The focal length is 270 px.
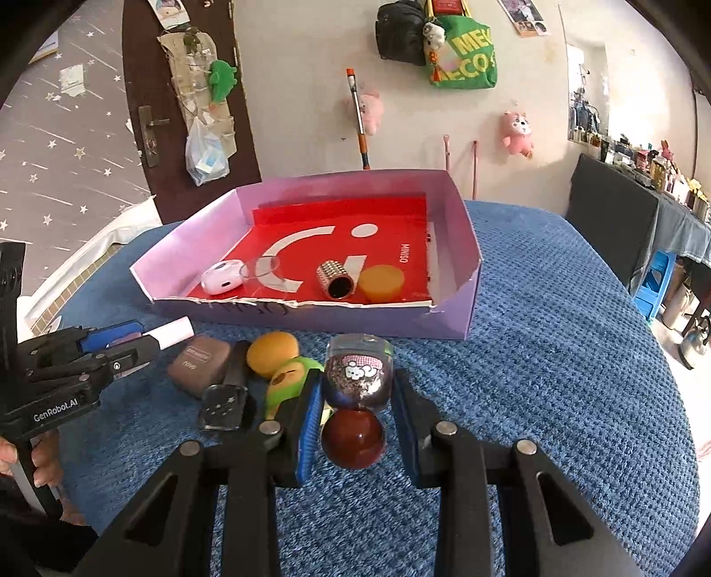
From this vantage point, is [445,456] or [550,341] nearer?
[445,456]

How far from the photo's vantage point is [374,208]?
0.336 metres

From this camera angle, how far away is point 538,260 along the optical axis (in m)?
0.250

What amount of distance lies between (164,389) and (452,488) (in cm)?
22.1

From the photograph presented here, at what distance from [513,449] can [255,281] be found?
263 millimetres

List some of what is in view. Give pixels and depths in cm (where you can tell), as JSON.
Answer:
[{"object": "glittery clear bottle", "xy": [359, 371]}, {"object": "green toy", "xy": [291, 377], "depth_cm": 13.9}, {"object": "dark polish bottle", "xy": [225, 400], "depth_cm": 14.6}, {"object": "brown case", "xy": [200, 362], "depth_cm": 17.3}]

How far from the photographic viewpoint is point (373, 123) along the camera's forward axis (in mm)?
1047

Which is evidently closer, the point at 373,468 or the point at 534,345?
the point at 373,468

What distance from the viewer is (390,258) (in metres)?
0.270

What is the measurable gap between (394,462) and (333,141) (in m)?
1.454

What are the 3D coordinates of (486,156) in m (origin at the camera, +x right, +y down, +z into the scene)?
(0.650, -0.759, 1.095)

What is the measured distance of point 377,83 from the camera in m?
0.961

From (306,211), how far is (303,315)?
0.721 feet

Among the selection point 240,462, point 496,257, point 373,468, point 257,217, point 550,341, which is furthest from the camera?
point 257,217

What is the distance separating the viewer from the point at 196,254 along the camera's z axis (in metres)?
0.302

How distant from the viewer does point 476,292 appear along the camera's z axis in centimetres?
15.7

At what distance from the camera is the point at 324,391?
10.5 centimetres

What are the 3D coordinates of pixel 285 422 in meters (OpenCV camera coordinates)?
(-0.023, 0.037, 0.080)
